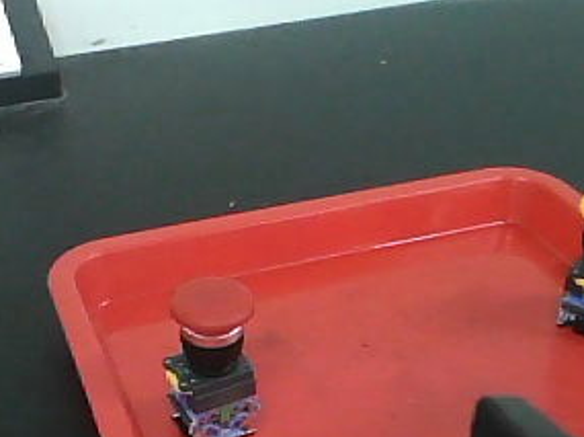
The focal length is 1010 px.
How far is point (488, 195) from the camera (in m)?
0.656
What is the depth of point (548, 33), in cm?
97.0
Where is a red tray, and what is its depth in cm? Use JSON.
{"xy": [408, 296], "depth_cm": 59.4}
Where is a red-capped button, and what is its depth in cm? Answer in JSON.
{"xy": [207, 306], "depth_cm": 45.3}
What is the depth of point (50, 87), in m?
0.837
